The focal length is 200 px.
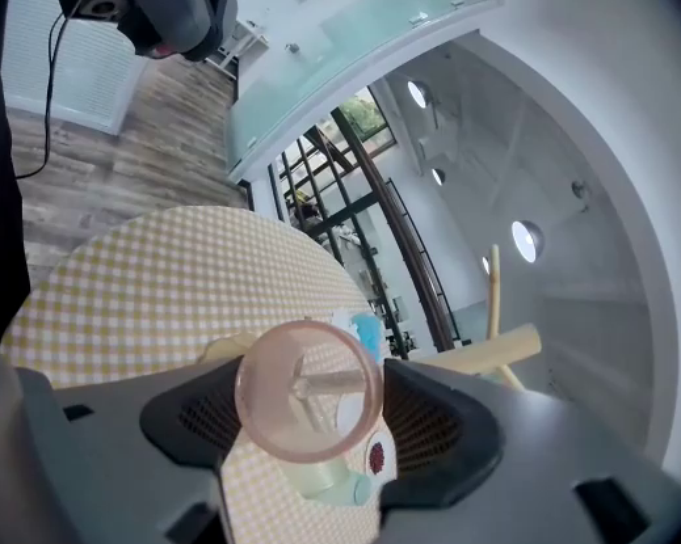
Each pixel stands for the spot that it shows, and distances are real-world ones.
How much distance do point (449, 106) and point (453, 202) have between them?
2788 mm

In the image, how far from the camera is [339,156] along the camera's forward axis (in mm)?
5595

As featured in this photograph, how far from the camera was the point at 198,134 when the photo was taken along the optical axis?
1216mm

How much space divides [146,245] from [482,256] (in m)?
6.453

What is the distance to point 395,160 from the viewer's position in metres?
6.188

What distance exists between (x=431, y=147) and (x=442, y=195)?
2.365 meters

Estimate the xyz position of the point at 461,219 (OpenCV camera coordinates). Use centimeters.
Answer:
(356.5, -149.8, 531.7)

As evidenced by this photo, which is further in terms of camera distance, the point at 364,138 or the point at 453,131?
the point at 364,138

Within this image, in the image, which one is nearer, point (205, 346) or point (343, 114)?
point (205, 346)

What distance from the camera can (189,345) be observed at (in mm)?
214

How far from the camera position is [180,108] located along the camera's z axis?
1.093 metres

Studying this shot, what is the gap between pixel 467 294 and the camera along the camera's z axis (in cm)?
542.4

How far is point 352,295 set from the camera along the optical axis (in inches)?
26.70

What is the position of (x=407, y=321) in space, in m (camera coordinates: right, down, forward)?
(2.052, 1.521, 5.898)

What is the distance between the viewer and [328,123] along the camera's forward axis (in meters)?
4.575

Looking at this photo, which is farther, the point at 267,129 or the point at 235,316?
the point at 267,129

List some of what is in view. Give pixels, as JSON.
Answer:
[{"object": "pink cup", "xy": [305, 386]}]

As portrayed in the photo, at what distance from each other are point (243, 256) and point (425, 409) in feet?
1.225
